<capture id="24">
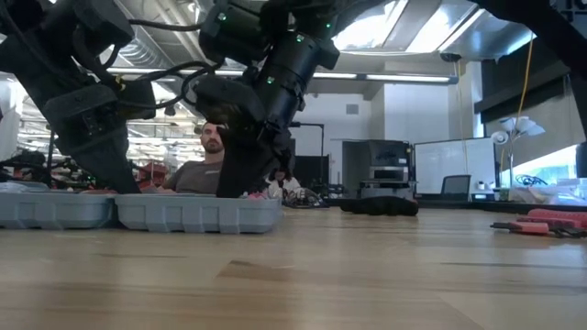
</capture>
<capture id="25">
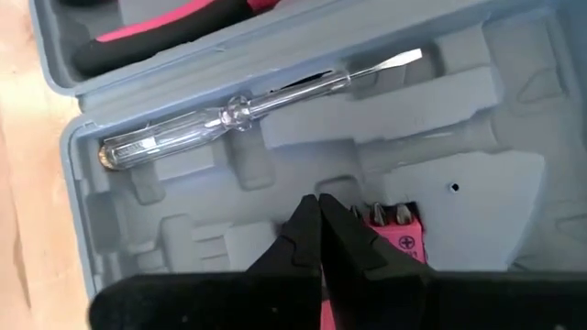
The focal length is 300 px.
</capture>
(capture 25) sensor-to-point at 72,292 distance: 16.7 cm.
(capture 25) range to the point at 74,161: 12.6 cm.
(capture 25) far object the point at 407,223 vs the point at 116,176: The point at 116,176.
